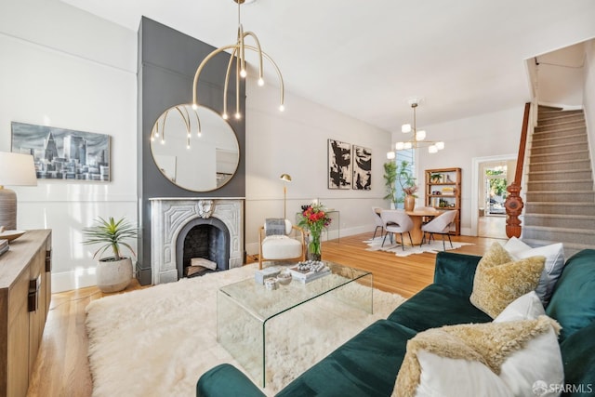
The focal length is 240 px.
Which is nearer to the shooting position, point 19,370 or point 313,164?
point 19,370

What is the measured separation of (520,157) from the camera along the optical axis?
3.64m

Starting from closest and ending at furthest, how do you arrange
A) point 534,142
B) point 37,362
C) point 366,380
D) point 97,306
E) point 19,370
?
point 366,380 → point 19,370 → point 37,362 → point 97,306 → point 534,142

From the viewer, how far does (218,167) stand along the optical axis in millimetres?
3508

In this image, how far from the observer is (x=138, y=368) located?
58.6 inches

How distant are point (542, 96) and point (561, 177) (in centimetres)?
305

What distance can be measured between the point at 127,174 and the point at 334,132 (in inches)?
168

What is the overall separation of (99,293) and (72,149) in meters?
1.65

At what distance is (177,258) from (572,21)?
5.60 m

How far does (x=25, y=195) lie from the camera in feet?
8.17

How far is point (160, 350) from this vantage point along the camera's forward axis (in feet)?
5.48

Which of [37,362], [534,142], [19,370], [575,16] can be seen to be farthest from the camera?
[534,142]

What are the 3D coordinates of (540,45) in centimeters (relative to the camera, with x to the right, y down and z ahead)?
(328, -207, 322)

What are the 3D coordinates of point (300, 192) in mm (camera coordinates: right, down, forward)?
(68, -117, 5023)

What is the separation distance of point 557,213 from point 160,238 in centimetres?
575

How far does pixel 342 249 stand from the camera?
460 centimetres

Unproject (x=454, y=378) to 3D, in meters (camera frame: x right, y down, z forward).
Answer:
(0.33, 0.38, 0.50)

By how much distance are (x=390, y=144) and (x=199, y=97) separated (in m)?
6.02

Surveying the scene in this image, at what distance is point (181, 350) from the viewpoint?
1.66m

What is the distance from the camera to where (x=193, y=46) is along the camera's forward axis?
10.7 ft

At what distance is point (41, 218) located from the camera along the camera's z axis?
257 cm

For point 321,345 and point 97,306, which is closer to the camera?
point 321,345

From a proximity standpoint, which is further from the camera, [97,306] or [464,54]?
[464,54]
